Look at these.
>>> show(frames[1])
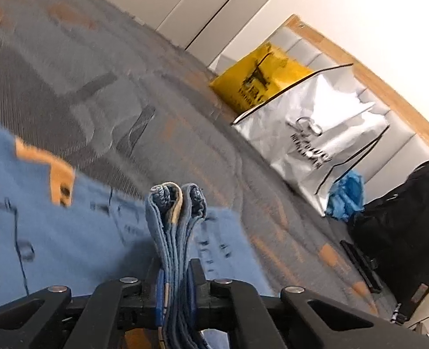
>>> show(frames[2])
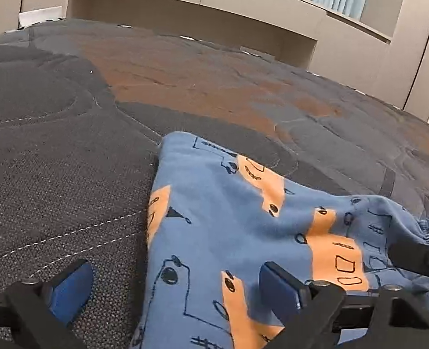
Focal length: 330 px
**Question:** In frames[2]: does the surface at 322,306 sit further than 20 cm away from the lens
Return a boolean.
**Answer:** False

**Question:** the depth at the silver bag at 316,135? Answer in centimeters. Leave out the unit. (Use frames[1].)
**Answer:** 75.5

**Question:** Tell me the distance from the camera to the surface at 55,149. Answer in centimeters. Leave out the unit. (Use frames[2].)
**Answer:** 25.7

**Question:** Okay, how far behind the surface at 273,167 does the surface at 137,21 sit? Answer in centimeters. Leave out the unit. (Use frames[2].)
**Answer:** 137.4

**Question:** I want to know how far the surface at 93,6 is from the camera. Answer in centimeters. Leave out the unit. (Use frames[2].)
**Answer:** 164.6

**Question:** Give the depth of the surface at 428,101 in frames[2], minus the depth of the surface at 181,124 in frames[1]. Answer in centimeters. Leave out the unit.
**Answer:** 129.5

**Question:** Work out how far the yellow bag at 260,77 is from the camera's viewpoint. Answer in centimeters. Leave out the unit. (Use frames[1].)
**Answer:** 94.1

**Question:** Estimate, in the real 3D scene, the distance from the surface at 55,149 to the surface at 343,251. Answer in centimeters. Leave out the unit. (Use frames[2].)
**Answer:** 23.7

